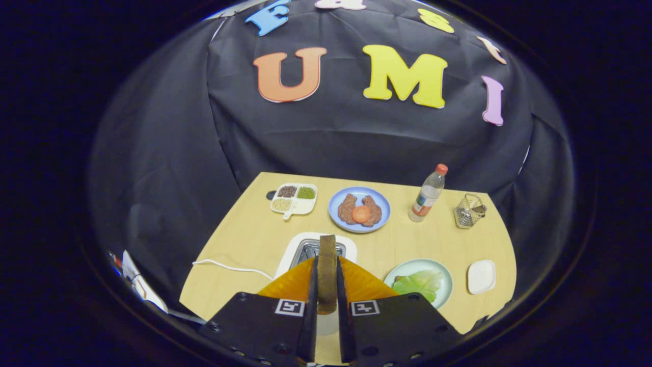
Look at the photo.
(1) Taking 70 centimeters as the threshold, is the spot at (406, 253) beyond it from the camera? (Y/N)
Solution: N.
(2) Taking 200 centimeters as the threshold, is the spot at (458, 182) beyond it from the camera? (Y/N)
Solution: N.
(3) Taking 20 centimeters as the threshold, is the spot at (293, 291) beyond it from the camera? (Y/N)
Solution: N.
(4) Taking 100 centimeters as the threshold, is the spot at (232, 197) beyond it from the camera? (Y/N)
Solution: N.
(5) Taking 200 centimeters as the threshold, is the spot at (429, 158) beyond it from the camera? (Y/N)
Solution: N.
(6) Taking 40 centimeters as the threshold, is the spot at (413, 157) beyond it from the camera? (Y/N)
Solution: Y.
